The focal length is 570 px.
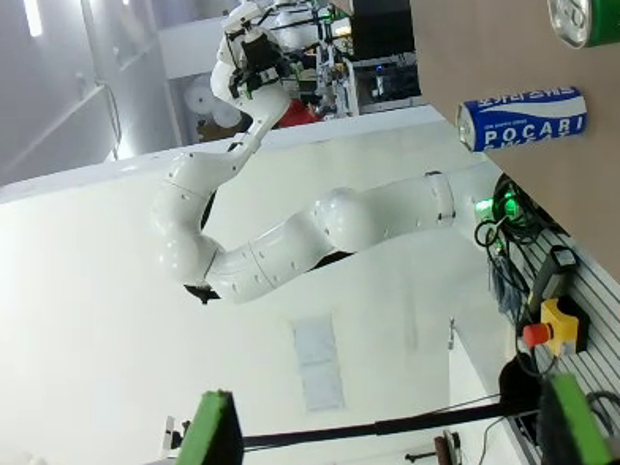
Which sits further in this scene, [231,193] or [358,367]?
[358,367]

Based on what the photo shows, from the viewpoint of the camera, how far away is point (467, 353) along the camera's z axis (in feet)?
4.243

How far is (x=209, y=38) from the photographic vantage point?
17.512ft

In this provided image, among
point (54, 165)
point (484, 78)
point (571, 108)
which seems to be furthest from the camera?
point (54, 165)

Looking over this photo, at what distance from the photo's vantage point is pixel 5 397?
2.446 metres

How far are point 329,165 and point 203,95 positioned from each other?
3.862 metres

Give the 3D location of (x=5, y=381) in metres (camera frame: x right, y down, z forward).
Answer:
(-1.454, 0.710, 2.405)

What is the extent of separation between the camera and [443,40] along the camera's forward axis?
36.93 inches

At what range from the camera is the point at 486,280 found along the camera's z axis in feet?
7.888

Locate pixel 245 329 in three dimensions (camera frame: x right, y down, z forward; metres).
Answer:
(-0.271, 0.407, 2.371)

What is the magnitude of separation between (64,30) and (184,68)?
2255mm

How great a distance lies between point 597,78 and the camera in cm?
47.9

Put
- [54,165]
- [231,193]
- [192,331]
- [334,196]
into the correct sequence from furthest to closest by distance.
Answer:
[54,165]
[192,331]
[231,193]
[334,196]

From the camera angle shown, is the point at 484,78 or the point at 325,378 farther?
the point at 325,378

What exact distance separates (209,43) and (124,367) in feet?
12.575

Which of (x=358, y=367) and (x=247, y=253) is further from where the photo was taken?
(x=358, y=367)

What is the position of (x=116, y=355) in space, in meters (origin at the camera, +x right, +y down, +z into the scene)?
(-0.849, 0.534, 2.373)

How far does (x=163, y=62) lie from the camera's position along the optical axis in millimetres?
5331

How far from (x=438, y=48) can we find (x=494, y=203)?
30.6cm

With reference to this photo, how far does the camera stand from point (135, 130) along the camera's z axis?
14.255ft

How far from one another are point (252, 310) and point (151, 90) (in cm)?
322.0

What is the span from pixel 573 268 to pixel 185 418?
215.5 cm

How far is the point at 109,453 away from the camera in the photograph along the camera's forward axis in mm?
2644
